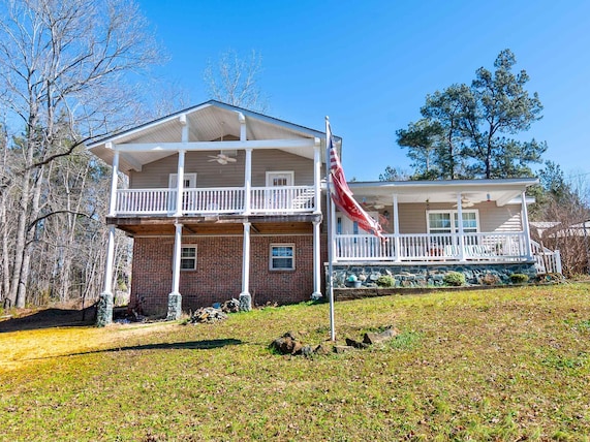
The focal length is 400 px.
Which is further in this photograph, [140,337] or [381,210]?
[381,210]

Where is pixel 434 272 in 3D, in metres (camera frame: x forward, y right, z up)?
(13.19, 4.59, -1.68)

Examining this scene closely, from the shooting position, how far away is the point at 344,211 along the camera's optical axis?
7.88 m

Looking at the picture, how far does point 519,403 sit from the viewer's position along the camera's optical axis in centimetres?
458

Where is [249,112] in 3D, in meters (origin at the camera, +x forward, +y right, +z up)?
(13.79, -1.56, 3.74)

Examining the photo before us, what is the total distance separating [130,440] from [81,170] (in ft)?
86.9

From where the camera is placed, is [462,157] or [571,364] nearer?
[571,364]

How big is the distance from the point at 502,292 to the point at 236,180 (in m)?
10.0

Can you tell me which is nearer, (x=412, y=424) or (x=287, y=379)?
(x=412, y=424)

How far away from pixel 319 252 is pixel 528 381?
9.06m

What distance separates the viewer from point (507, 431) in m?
4.01

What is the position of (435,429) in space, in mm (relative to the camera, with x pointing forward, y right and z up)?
(4201, 1474, -2183)

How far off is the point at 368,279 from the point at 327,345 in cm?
626

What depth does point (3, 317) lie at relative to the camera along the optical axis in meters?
16.6

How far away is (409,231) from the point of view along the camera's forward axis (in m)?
16.6

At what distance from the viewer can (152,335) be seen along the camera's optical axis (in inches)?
403

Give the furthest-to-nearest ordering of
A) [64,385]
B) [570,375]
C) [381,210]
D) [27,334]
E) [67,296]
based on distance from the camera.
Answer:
[67,296], [381,210], [27,334], [64,385], [570,375]

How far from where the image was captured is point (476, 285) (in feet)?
41.8

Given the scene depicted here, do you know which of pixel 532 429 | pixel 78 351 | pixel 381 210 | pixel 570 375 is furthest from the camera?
pixel 381 210

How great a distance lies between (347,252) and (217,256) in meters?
4.88

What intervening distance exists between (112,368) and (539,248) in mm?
14610

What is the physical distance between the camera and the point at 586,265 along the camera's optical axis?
54.4 feet

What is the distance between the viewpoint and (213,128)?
15.7m
